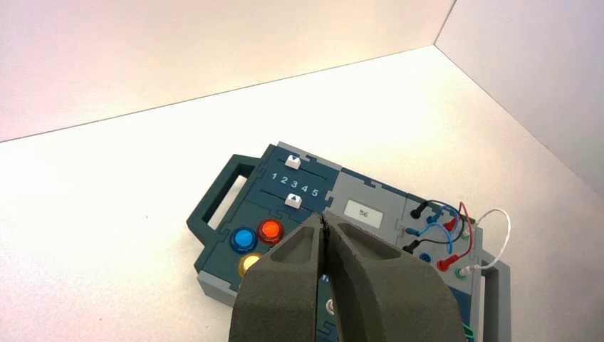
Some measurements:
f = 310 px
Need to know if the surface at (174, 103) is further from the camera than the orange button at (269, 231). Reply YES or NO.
YES
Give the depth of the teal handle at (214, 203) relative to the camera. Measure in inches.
It's 15.3 in away.
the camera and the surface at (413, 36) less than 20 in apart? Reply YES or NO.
NO
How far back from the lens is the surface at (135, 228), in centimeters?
It's roughly 44.2 cm from the lens.
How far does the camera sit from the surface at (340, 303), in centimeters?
About 11.1 cm.
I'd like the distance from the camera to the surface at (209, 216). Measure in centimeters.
Roughly 38.6 cm.
